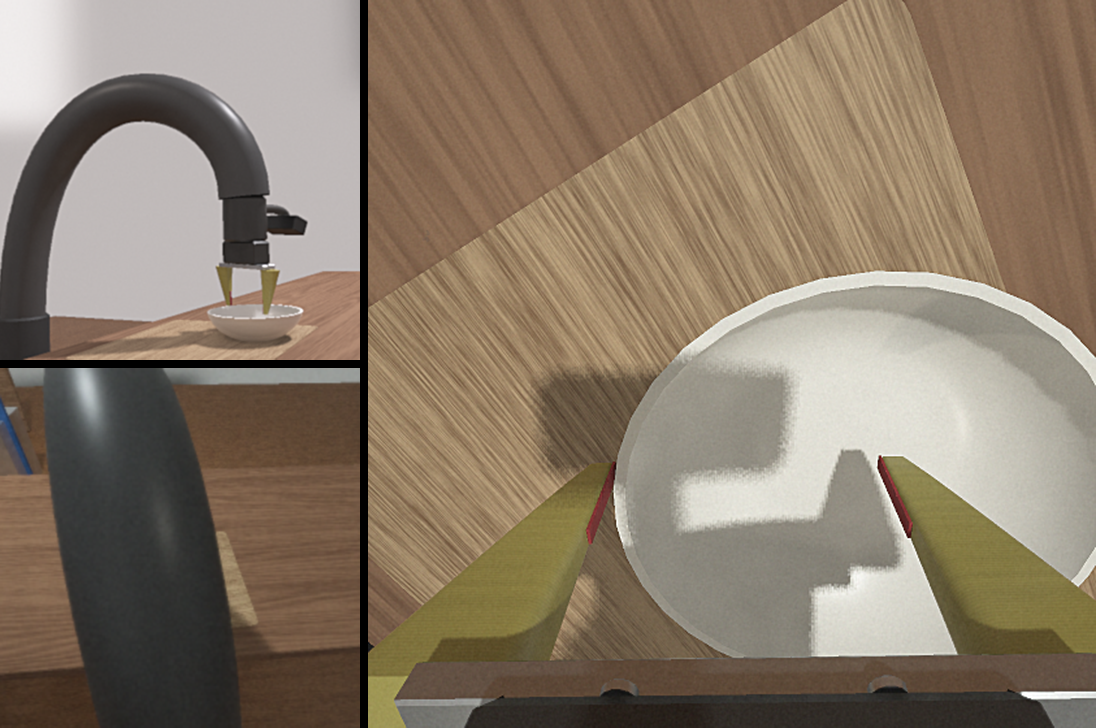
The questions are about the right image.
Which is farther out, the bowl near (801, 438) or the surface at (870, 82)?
the bowl near (801, 438)
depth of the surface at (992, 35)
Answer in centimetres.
~11.6 centimetres
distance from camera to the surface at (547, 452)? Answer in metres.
~0.166 metres
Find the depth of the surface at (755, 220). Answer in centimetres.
~13.3 centimetres
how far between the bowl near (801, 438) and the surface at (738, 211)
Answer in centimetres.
~7.1 centimetres
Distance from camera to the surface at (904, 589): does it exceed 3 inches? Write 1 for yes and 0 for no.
1
